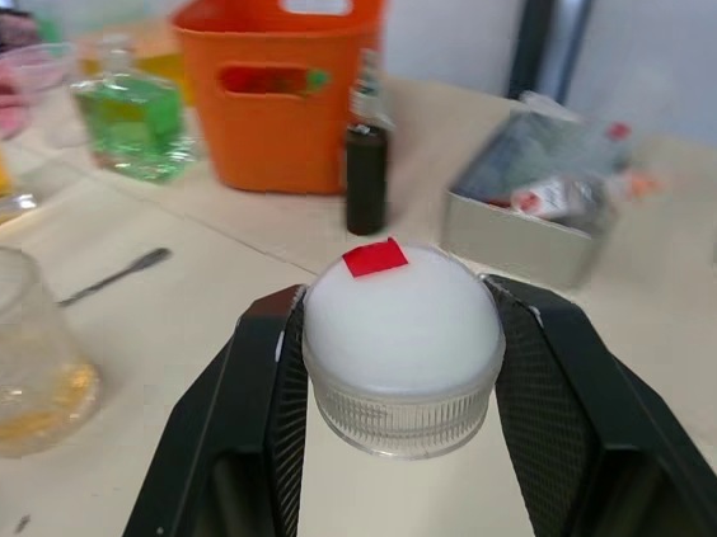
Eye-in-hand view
Prompt: which is nearer, the little yellowish liquid at <17, 403> or the white cap at <401, 328>
Response: the white cap

Prompt: does the long spoon at <118, 276> sit further than 900 millimetres away from the lens
Write 1 for yes and 0 for no.
Response: 0

Prompt: So how far away from us is the spot at <340, 180> in this picture (mm)?
Response: 450 millimetres

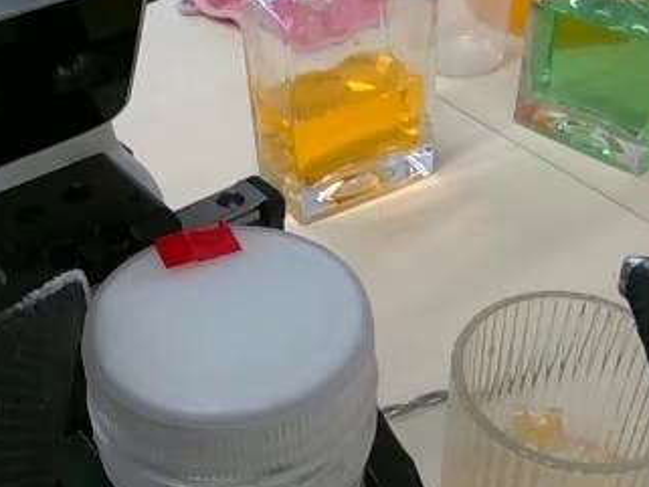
Prompt: which is nearer, the spot at <298, 298> or the spot at <280, 49>
Response: the spot at <298, 298>

Prompt: does the spot at <356, 87> sit further than 300 millimetres away from the lens
Write 1 for yes and 0 for no.
Response: 1

Prompt: So how far away from us is the spot at <601, 188> in this picture (mm)?
Response: 459 millimetres

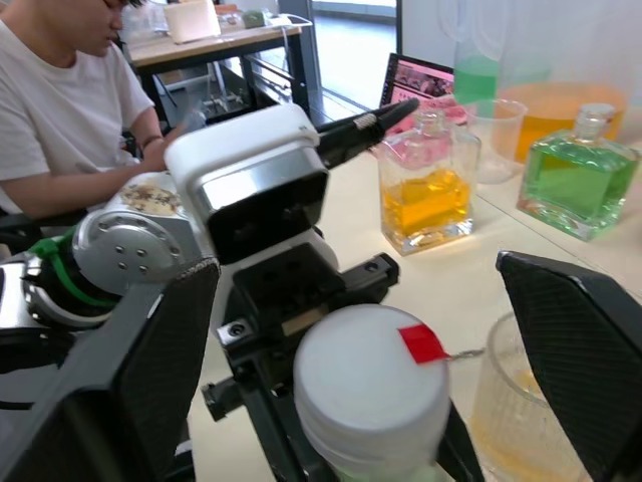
Prompt: which is nearer, the spot at <127, 300> or the white T-shirt at <60, 111>
Response: the spot at <127, 300>

Prompt: does the spot at <590, 331> sit further than 200 millimetres away from the lens
Write 1 for yes and 0 for no.
Response: 0

Prompt: So how far away from us is the spot at <608, 316> in this picture (mm)?
Response: 65 millimetres

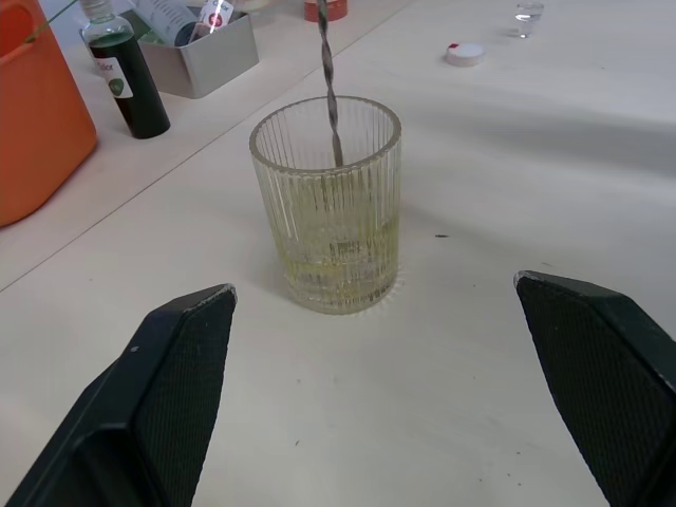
Prompt: which is nearer, the spot at <357, 299> or the small white cap at <464, 54>
Response: the spot at <357, 299>

Prompt: does the spot at <305, 353> sit further than 90 millimetres away from the lens
Write 1 for yes and 0 for no.
Response: 1

Prompt: So how far away from us is the spot at <427, 439> in this picture (mm)?
Response: 182 millimetres

